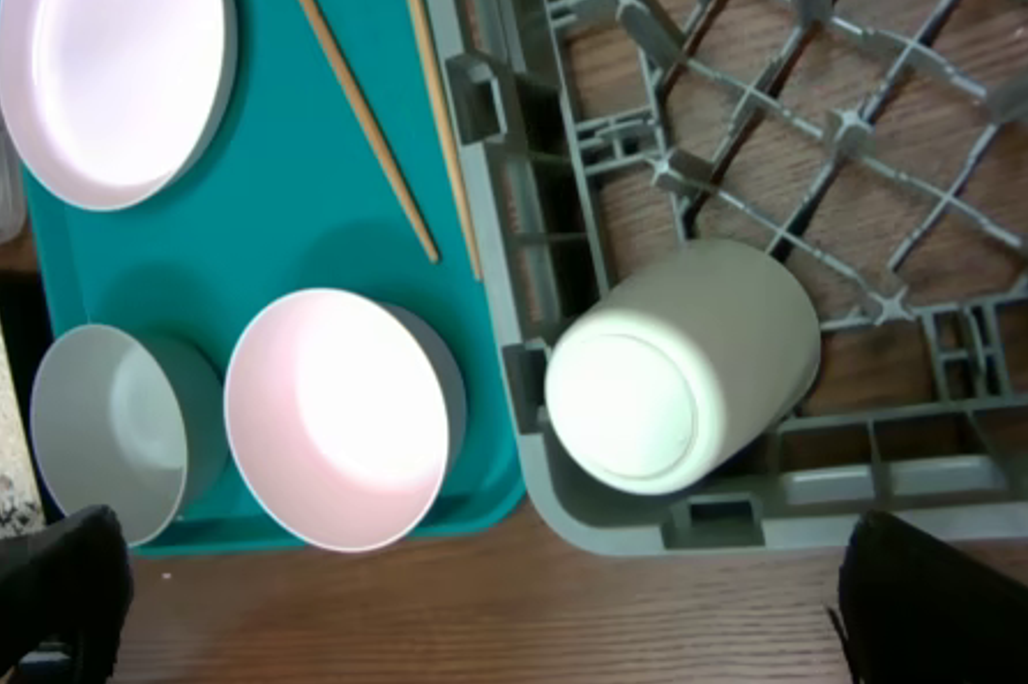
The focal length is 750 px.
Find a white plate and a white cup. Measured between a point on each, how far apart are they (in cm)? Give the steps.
White plate: pixel (116, 35), depth ≈ 43.3 cm
White cup: pixel (685, 360), depth ≈ 20.2 cm
Gap in the image plane ≈ 31.4 cm
Depth gap = 43.3 - 20.2 = 23.1 cm
Straight-line distance = sqrt(gap in the image plane^2 + depth gap^2) = sqrt(31.4^2 + 23.1^2) = 39.0 cm
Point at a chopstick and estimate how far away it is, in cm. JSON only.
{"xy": [413, 219], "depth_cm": 35.9}
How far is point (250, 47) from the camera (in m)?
0.400
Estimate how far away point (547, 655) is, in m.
0.353
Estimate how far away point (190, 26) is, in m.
0.406
